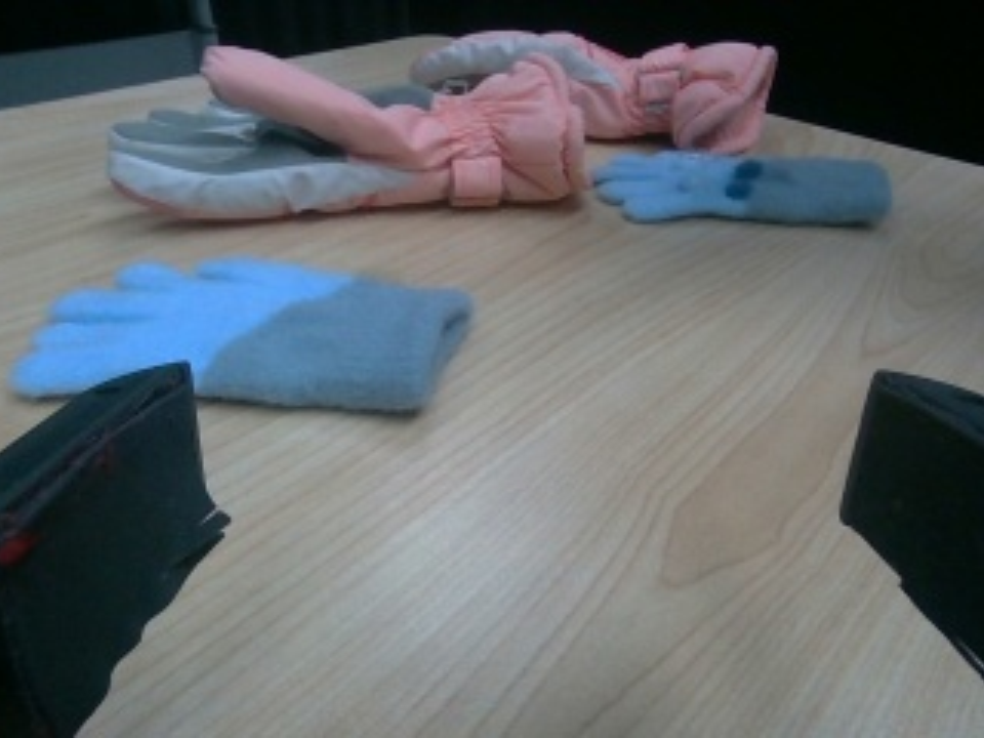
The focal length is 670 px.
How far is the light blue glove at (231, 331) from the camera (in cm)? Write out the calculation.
True size ~ 13.4 cm
Edges: (49, 323), (458, 341)
Apparent size = sqrt((458 - 49)**2 + (341 - 323)**2) = 409 px
Distance = focal length * true size / apparent size = 670 * 13.4 / 409 = 22.0 cm
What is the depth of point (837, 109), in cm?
47.1
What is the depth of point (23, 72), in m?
1.067
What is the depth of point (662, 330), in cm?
23.2
